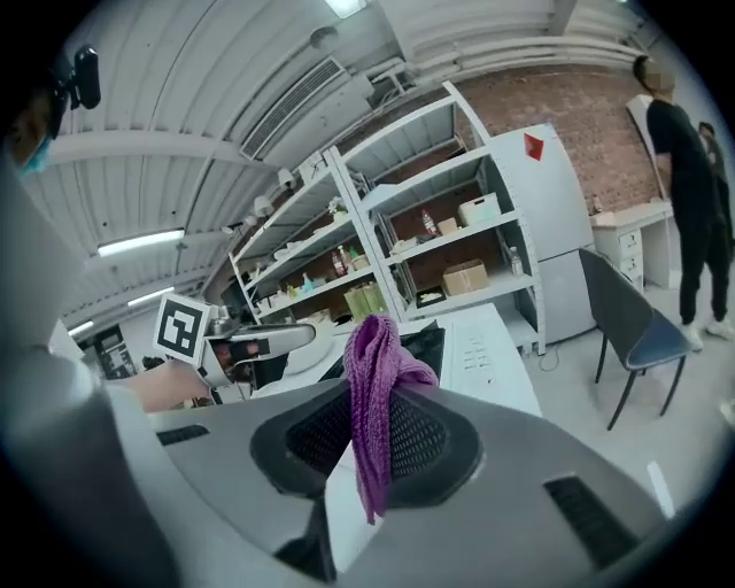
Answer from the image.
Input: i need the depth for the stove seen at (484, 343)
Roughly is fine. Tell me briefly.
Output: The stove seen at (484, 343) is at a depth of 8 inches.
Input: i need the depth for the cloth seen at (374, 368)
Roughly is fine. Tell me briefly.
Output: The cloth seen at (374, 368) is at a depth of 4 inches.
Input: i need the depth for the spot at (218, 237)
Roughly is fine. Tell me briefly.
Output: The spot at (218, 237) is at a depth of 105 inches.
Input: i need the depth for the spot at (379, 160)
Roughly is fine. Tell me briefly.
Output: The spot at (379, 160) is at a depth of 52 inches.
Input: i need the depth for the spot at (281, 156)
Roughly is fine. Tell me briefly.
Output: The spot at (281, 156) is at a depth of 61 inches.
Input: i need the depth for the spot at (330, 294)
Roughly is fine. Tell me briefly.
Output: The spot at (330, 294) is at a depth of 92 inches.
